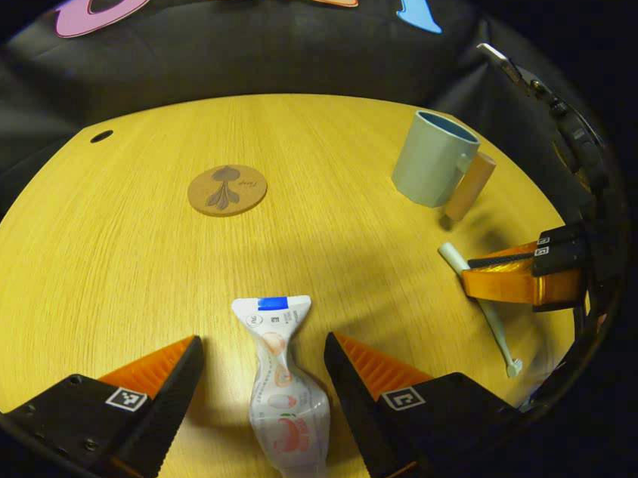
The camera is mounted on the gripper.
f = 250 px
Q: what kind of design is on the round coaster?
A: a dark plant-like design
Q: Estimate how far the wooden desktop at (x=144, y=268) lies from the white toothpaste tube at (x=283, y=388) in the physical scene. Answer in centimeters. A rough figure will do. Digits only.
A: 15
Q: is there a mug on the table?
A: yes, there's a mug on the right side of the table.
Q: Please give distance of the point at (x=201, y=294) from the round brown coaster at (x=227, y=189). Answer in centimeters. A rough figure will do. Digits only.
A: 12
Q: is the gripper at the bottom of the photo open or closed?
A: open
